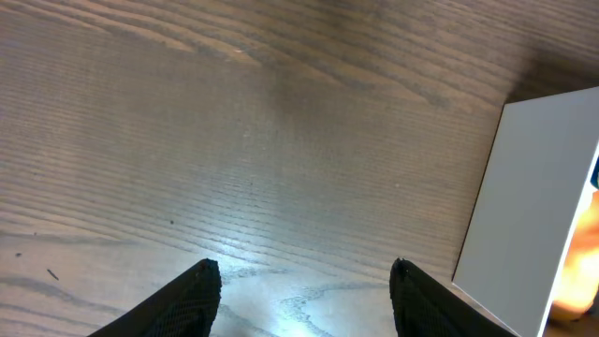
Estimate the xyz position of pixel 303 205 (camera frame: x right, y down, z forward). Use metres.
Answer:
(0.002, 0.034, 0.286)

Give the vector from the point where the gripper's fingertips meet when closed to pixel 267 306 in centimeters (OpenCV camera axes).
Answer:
(-3.2, 9.8, 19.5)

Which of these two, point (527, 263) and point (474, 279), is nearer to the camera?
point (527, 263)

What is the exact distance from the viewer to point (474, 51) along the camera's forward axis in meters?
0.289

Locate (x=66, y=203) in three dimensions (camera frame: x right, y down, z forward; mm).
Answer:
(-209, 30, 267)

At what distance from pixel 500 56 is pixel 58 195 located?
42.9 cm

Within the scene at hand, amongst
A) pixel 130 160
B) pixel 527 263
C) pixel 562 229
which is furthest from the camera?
pixel 130 160

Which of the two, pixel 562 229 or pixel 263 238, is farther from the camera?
pixel 263 238

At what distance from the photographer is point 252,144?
0.911 feet

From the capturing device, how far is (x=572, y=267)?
0.906ft

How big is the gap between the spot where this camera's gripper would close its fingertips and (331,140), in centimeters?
20.0

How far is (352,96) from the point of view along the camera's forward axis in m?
0.282

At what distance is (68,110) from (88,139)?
29 mm

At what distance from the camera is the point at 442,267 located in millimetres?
302

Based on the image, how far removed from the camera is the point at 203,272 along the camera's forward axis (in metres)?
0.083

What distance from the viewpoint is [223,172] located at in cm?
27.7

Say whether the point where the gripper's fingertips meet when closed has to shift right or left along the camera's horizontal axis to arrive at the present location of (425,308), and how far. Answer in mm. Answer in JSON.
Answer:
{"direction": "right", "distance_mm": 29}

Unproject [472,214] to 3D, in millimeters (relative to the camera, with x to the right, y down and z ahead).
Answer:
(170, 45, 302)

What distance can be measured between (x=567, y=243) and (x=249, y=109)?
0.838 feet

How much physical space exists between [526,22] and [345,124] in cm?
20.3

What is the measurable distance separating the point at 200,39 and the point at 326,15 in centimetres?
11.4

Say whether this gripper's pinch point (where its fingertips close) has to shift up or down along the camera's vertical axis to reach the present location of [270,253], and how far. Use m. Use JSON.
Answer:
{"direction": "down", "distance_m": 0.045}

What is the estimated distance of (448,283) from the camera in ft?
0.998

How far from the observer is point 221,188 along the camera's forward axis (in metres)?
0.278

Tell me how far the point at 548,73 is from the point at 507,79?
4.4 centimetres

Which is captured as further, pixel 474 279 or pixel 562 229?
pixel 474 279

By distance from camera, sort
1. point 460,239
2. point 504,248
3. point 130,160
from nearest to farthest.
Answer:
point 504,248, point 130,160, point 460,239
